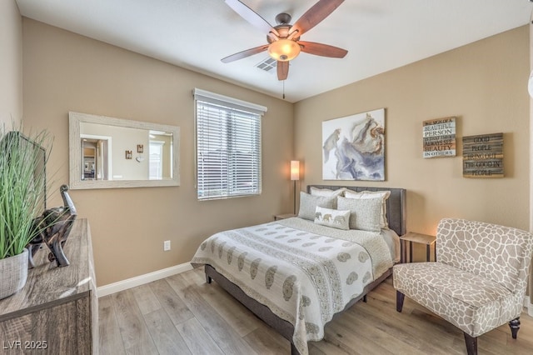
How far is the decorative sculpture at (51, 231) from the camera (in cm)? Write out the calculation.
Opposite edges: (62, 185), (50, 261)
Physical size ~ 35.0 cm
Apparent size = sqrt((62 - 50)**2 + (261 - 185)**2) = 77 px
Focal length ~ 220 px
Depth = focal length * physical size / apparent size = 220 * 35.0 / 77 = 100.0 cm
